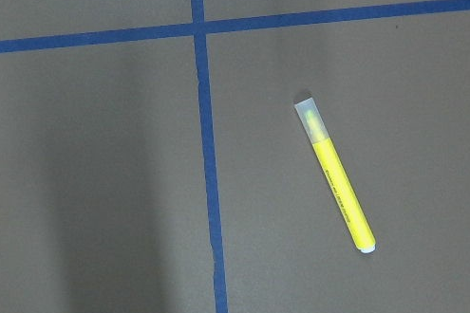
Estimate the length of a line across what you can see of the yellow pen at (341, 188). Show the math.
Physical size: about 13.4 cm
Edges: (302, 100), (369, 251)
Size in pixels = sqrt((369 - 302)^2 + (251 - 100)^2) = 165 px
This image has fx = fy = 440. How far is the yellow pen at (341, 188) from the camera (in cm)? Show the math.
Depth = focal length * physical size / size in pixels = 440 * 13.4 / 165 = 35.7 cm
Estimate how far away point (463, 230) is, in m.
0.363
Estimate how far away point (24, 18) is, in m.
0.366
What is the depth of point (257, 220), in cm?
36.8
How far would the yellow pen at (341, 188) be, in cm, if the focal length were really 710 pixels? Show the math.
Depth = focal length * physical size / size in pixels = 710 * 13.4 / 165 = 57.7 cm
